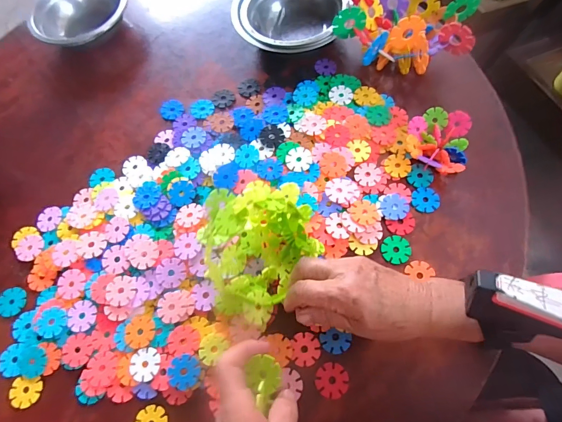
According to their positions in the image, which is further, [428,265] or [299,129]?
[299,129]

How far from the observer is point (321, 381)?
0.346m

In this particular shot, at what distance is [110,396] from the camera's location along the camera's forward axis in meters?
0.363

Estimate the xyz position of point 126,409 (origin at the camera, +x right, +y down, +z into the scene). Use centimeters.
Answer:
(-15.2, 19.6, 35.9)

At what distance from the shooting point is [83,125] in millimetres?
499

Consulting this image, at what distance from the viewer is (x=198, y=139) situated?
1.517 ft

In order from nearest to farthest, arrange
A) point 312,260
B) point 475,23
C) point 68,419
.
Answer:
point 312,260 → point 68,419 → point 475,23

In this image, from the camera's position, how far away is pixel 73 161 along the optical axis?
1.569ft

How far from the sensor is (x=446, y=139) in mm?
414

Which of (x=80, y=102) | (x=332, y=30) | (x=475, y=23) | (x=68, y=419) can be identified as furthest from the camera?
(x=475, y=23)

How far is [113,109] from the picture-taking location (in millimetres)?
506

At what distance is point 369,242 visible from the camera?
0.393 meters

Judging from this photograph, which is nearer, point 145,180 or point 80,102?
point 145,180

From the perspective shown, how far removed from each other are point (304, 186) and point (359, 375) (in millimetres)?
209

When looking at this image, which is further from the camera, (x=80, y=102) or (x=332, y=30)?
(x=80, y=102)

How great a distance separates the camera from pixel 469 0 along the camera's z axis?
421 mm

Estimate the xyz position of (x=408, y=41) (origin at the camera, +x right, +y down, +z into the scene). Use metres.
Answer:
(0.163, -0.214, 0.442)

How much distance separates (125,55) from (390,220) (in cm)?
45.9

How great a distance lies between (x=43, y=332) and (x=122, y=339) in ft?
0.282

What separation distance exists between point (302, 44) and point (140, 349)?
40.8 cm

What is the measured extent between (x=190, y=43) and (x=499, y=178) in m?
0.463

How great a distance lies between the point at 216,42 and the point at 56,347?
0.444 m

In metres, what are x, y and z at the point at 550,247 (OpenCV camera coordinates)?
(0.680, 0.091, 0.864)
